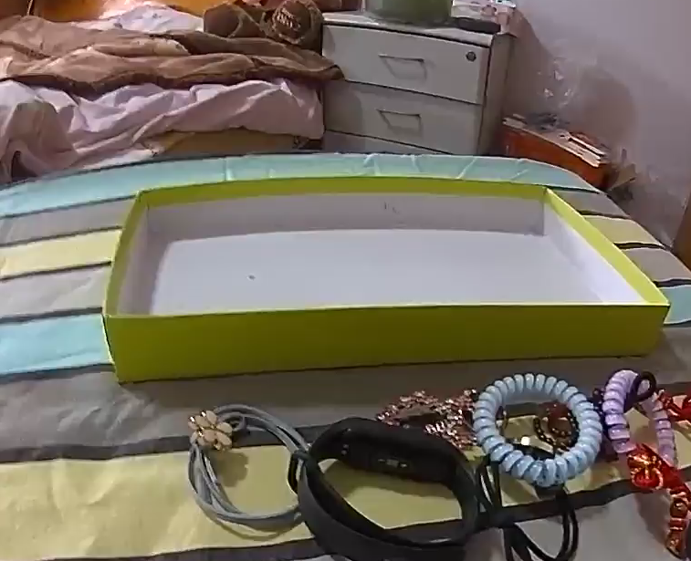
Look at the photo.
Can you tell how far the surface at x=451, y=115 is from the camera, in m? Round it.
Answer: about 1.27 m
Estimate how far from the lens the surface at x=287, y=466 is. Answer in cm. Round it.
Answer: about 20 cm
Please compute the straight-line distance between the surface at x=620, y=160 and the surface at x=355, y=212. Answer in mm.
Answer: about 1450 mm
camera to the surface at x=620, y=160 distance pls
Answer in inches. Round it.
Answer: about 60 in
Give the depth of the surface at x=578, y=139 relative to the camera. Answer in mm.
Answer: about 1494 mm
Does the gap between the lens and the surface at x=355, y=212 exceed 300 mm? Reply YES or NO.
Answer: YES
